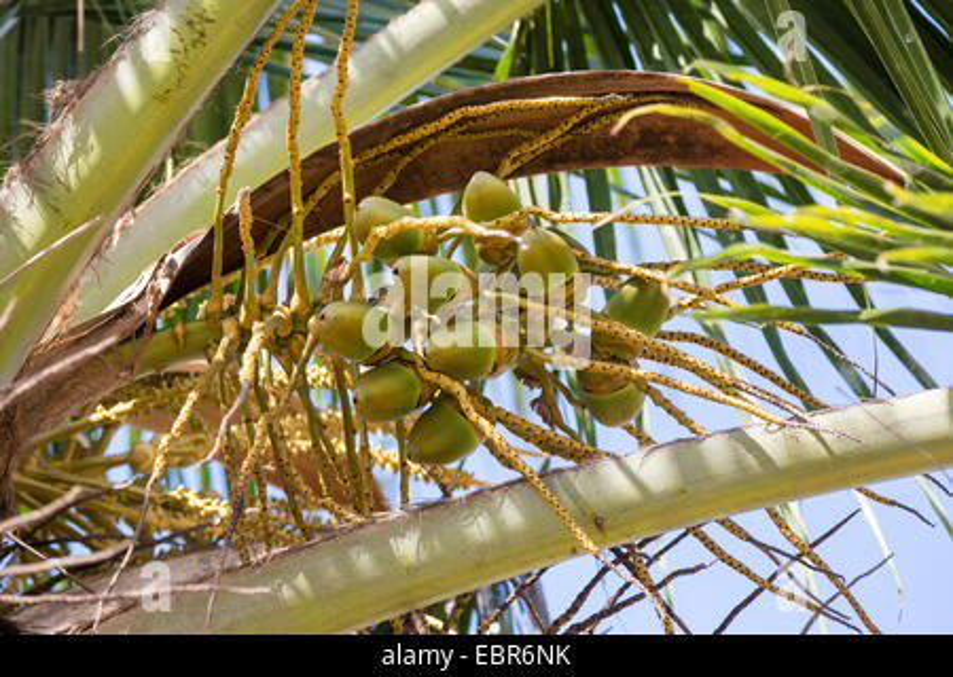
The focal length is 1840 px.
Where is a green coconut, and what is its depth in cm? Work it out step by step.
Pixel: (441, 434)
Endpoints: (407, 445), (473, 428)
Apparent size = √((473 - 407)² + (445 - 428)²) = 68 px
Physical size ≈ 8.0 cm
Distance = focal length × physical size / apparent size = 1840 × 8.0 / 68 = 216.5 cm
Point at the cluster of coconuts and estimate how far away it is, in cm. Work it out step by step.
Pixel: (466, 337)
Endpoints: (318, 333), (666, 312)
Apparent size = √((666 - 318)² + (333 - 312)²) = 349 px
Physical size ≈ 41.0 cm
Distance = focal length × physical size / apparent size = 1840 × 41.0 / 349 = 216.2 cm
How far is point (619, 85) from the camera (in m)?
2.356
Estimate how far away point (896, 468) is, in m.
2.070
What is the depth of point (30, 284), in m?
2.204
